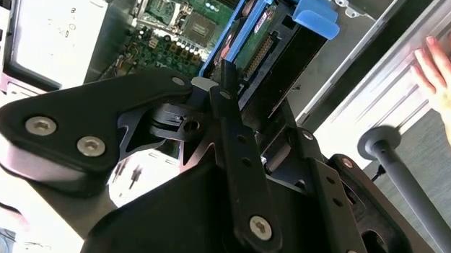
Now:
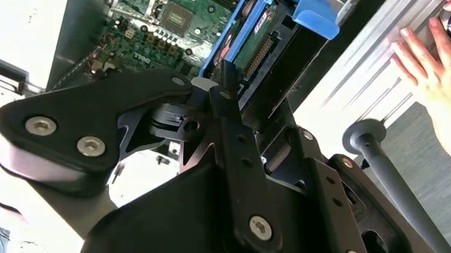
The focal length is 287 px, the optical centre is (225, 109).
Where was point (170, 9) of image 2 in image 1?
[194, 20]
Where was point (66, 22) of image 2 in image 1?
[101, 36]
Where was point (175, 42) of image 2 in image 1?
[197, 52]
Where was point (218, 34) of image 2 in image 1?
hidden
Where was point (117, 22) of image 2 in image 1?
[141, 32]
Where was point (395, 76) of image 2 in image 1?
[412, 83]
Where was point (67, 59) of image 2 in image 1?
[96, 70]
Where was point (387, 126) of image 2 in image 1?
[402, 132]
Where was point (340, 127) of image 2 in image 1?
[355, 134]
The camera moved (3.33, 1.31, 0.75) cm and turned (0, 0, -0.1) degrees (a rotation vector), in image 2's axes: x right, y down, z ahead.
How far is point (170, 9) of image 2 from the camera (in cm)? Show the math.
Match in image 1: (194, 20)
Lens distortion: small
Corrected for the turn = (194, 20) rotated by (0, 0, 0.1) degrees = (194, 20)
Parallax in x = 194 - 170 = 24 px
Pixels from centre = 194 - 225 = -31 px
Depth = (focal length · move right - pixels from centre · move ahead) / parallax = (287 · 3.33 - (-31) · 0.75) / 24 = (955.71 - (-23.25)) / 24 = 978.96 / 24 = 40.8 cm
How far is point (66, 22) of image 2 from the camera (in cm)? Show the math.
Match in image 1: (101, 36)
Lens distortion: small
Corrected for the turn = (101, 36) rotated by (0, 0, 0.1) degrees = (101, 36)
Parallax in x = 101 - 66 = 35 px
Pixels from centre = 101 - 225 = -124 px
Depth = (focal length · move right - pixels from centre · move ahead) / parallax = (287 · 3.33 - (-124) · 0.75) / 35 = (955.71 - (-93)) / 35 = 1048.71 / 35 = 30.0 cm
